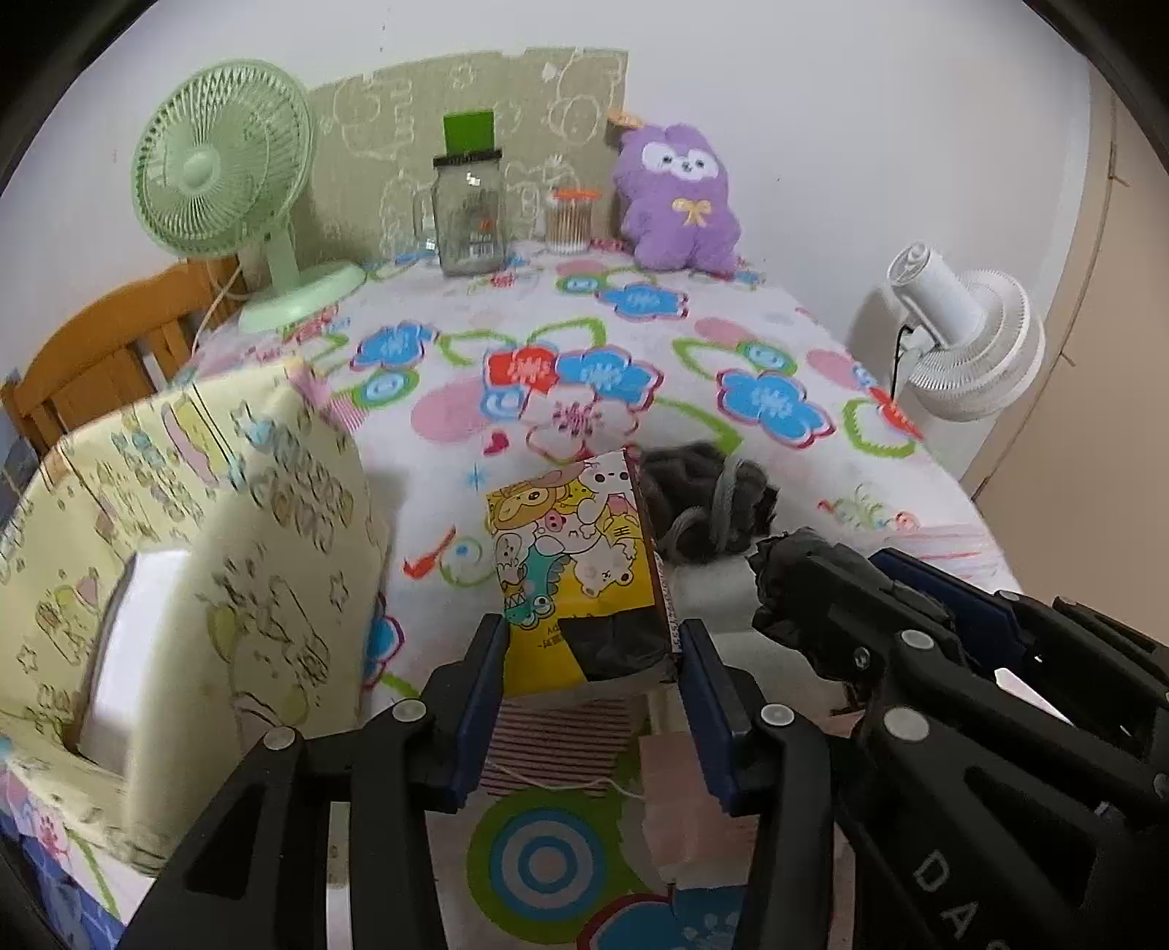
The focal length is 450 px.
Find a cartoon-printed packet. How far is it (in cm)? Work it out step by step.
Location: (586, 598)
Edges: (503, 594), (659, 566)
Apparent size = √((659 − 503)² + (594 − 566)²) = 158 px
Physical size ≈ 4.4 cm
Depth = focal length × physical size / apparent size = 450 × 4.4 / 158 = 12.5 cm
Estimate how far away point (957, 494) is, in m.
0.226
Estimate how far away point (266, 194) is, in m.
0.254
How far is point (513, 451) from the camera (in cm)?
23.6
